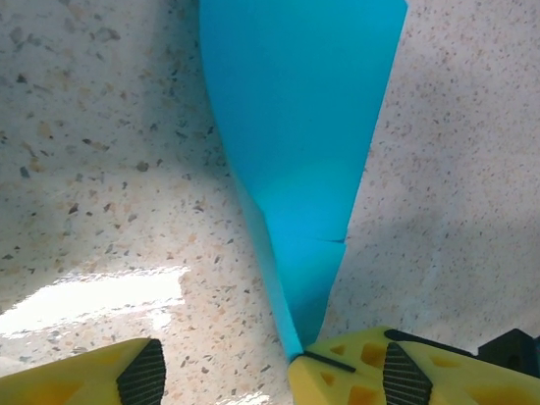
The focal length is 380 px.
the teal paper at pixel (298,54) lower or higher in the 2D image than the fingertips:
higher
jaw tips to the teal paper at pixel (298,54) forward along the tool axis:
83 millimetres
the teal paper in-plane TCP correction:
8 millimetres right / 63 millimetres up
